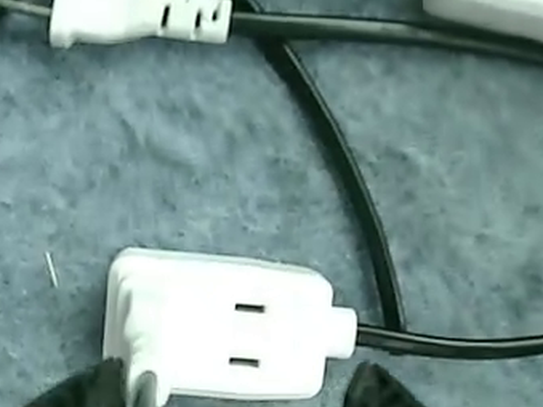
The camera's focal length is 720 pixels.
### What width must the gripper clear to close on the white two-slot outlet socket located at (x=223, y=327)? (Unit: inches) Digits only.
1.2

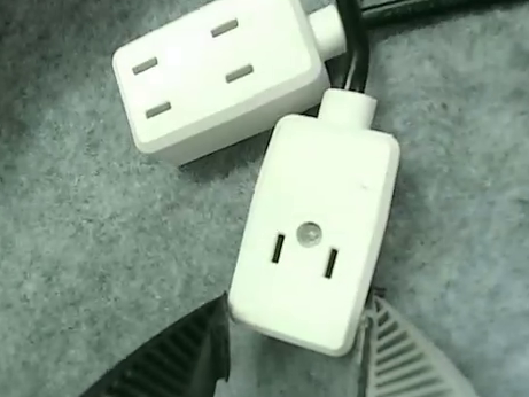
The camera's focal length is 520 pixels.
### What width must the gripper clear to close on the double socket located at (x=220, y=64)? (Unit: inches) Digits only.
1.2

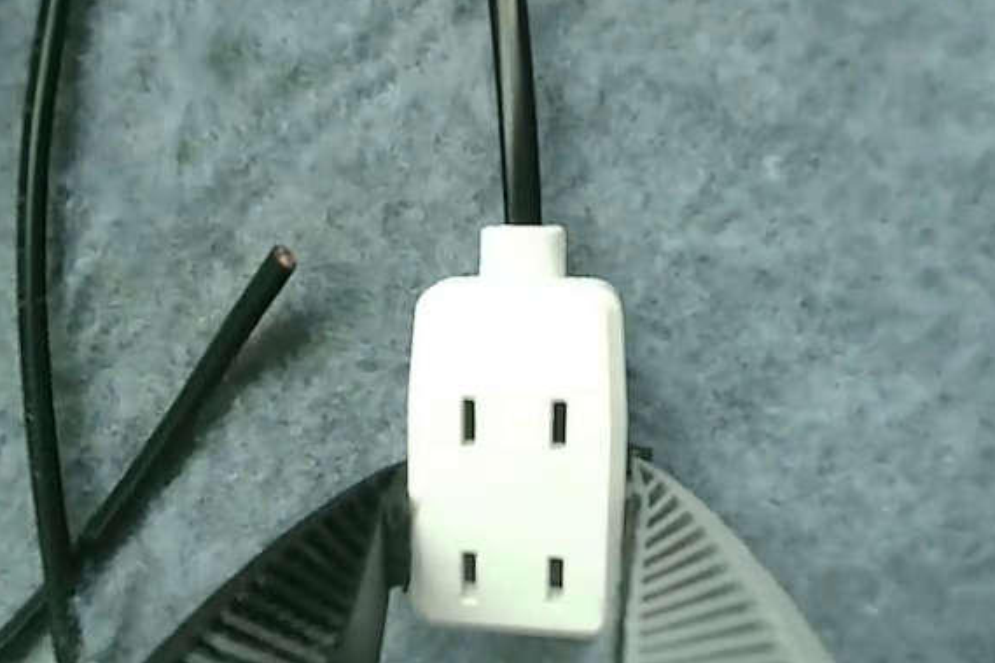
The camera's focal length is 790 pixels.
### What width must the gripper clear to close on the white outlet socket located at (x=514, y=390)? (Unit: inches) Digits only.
1.2

